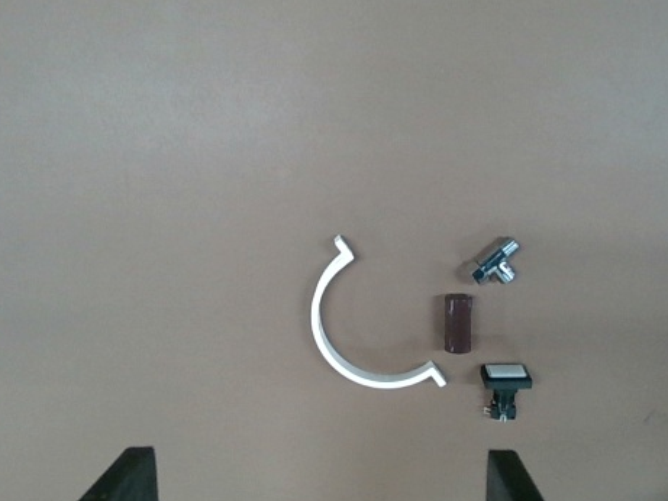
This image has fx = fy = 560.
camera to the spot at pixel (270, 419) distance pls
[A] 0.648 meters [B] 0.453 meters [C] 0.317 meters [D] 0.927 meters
[A] 0.648 meters
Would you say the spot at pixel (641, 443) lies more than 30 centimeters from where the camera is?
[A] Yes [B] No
[A] Yes
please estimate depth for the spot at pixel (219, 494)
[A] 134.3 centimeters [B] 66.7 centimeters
[B] 66.7 centimeters
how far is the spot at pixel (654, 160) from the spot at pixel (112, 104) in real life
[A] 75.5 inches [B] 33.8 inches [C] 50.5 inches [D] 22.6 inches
[D] 22.6 inches
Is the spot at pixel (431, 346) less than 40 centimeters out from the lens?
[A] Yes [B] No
[B] No
